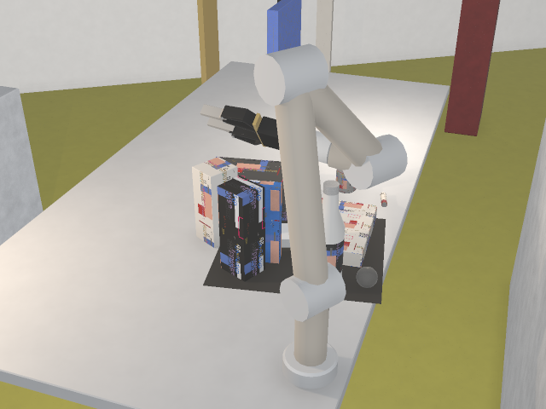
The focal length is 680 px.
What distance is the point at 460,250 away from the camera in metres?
2.888

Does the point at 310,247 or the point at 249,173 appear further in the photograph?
the point at 249,173

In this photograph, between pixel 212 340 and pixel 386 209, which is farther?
pixel 386 209

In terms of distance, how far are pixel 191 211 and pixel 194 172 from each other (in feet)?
0.679

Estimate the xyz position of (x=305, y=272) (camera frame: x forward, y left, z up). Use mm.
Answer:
(1046, -50, -104)

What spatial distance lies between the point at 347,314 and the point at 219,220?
31.5cm

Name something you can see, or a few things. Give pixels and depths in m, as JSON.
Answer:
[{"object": "box", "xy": [208, 196], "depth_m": 1.441}]

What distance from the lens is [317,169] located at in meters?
0.999

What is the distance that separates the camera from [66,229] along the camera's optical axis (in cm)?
156.6

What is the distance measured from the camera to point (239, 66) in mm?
2562

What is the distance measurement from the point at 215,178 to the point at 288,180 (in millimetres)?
448

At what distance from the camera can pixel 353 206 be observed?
158.7cm

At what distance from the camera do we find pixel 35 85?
449.1cm

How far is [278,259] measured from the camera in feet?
4.731

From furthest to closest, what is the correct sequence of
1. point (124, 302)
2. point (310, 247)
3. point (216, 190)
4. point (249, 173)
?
point (249, 173) > point (216, 190) > point (124, 302) > point (310, 247)

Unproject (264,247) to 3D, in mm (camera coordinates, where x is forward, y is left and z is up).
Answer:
(1401, 17, -88)

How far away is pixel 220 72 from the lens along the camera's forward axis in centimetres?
249.6

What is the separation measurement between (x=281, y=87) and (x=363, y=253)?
618 mm
